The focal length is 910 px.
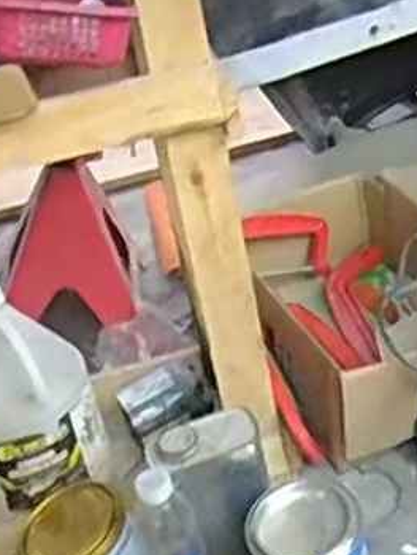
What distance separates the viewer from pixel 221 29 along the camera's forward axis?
3.658ft

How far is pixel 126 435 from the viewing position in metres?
1.161

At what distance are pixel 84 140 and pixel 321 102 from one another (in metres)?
0.876

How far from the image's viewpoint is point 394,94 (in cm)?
170.5

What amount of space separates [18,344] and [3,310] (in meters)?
0.039

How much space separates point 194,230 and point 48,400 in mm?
245

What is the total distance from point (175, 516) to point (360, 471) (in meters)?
0.287

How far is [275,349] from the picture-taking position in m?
1.149

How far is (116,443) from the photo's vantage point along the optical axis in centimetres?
115.7

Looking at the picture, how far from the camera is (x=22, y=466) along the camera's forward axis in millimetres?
1011

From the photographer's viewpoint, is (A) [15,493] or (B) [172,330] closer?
(A) [15,493]

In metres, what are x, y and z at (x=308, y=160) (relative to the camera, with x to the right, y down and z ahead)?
(0.194, -0.227, 1.748)

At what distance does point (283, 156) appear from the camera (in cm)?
179.4

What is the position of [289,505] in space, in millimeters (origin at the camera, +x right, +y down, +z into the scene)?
(78, 212, 884)

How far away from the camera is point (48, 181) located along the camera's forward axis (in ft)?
4.012

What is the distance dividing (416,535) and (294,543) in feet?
0.512

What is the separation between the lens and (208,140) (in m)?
0.845

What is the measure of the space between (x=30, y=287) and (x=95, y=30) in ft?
1.923

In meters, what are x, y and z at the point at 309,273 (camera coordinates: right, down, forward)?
(0.145, -0.006, 1.297)
